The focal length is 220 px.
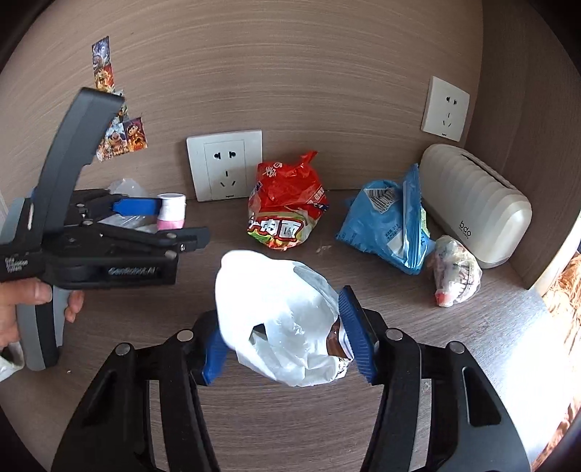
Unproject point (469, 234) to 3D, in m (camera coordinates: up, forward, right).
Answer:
(0.005, 0.187, 0.198)

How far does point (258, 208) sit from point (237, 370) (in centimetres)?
13.4

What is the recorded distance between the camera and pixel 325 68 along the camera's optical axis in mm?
182

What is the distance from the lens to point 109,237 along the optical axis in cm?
10.0

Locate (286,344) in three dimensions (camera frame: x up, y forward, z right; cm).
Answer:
(-4.7, 9.1, -0.2)

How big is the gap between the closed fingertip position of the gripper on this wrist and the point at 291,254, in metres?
0.076

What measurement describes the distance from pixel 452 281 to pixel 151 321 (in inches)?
9.54

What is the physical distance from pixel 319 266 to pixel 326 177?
0.134 metres

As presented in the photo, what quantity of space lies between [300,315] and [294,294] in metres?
0.011

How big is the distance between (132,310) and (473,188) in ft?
1.156

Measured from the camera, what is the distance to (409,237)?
15.5cm

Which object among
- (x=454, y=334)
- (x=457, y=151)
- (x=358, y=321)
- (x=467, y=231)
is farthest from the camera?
(x=457, y=151)

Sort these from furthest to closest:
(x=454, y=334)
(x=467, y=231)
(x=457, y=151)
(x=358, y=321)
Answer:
(x=457, y=151) → (x=467, y=231) → (x=454, y=334) → (x=358, y=321)

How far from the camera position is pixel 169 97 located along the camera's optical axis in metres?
0.176

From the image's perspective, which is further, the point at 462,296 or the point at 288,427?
the point at 462,296

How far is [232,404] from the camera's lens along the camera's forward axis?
10.5 centimetres

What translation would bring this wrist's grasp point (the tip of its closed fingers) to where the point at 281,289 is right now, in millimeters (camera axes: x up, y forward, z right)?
(13, -29, -5)

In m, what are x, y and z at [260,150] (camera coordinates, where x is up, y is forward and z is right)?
(0.098, 0.232, -0.032)

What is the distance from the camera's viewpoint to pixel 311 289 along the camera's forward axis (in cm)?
10.4

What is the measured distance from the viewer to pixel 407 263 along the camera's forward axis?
0.159 meters

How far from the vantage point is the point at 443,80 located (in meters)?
0.185

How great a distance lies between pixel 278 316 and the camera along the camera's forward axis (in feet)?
0.313

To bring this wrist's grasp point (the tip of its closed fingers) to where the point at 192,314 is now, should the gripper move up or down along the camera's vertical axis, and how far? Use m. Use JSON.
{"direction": "down", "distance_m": 0.021}

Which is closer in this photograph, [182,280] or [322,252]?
[182,280]

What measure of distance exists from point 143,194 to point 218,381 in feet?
0.810

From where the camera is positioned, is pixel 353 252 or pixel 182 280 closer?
pixel 182 280

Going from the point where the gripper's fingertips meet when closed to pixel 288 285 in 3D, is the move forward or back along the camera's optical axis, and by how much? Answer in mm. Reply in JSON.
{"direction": "back", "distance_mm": 28}
